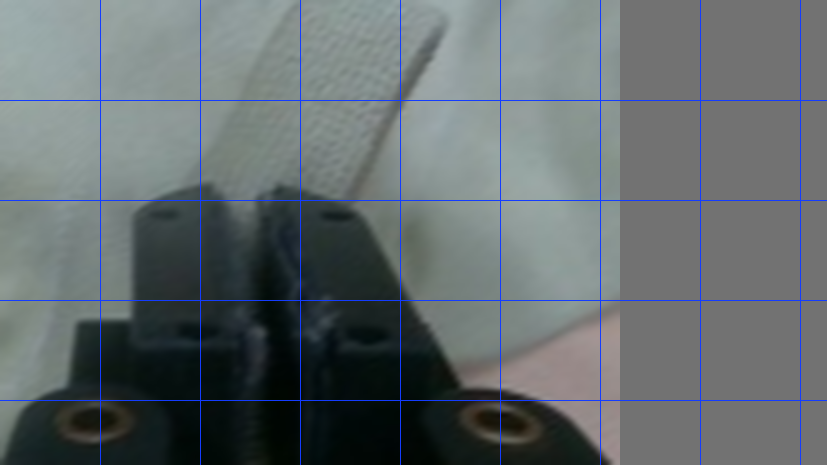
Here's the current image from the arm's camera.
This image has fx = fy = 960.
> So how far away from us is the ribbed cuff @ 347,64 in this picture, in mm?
I'd estimate 114 millimeters.
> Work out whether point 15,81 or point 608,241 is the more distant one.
Point 608,241, by depth.
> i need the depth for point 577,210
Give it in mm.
Depth: 200 millimeters.
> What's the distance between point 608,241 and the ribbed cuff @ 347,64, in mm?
Roughly 101 millimeters.
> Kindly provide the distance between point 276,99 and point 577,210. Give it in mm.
They're about 102 millimeters apart.
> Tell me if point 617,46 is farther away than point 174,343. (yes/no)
Yes.
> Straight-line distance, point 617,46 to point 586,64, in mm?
Around 9 millimeters, point to point.
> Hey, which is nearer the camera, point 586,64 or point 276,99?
That would be point 276,99.
